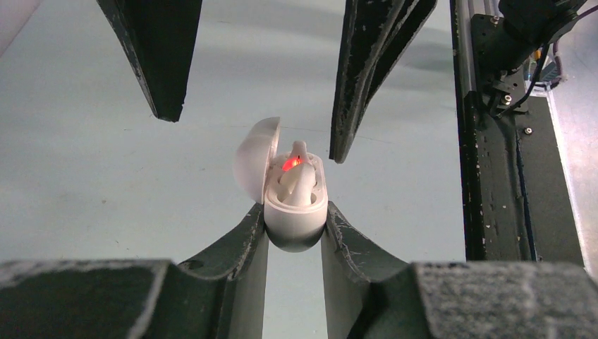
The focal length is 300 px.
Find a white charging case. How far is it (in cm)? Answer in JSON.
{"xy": [295, 215], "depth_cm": 10.5}
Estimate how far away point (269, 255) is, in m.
0.359
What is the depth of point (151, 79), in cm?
13.0
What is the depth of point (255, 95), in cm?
45.2
